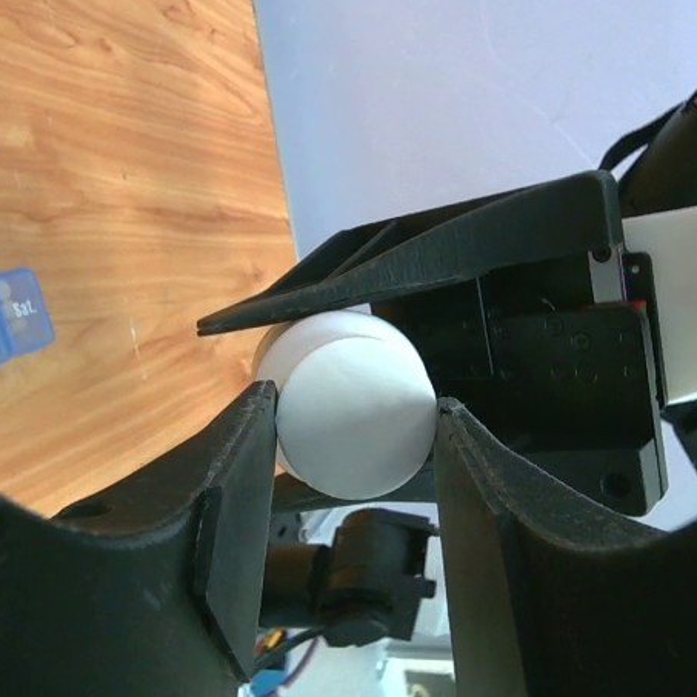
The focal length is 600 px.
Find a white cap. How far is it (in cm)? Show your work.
Position in the image: (356, 416)
Opposite edges: (326, 312), (373, 495)
Size in the image = √((373 - 326)² + (495 - 312)²) = 189 px
True size ≈ 4.8 cm
Distance = focal length · true size / size in the image = 600 · 4.8 / 189 = 15.2 cm
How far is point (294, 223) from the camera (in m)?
0.765
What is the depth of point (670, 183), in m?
0.223
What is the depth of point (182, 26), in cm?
49.7
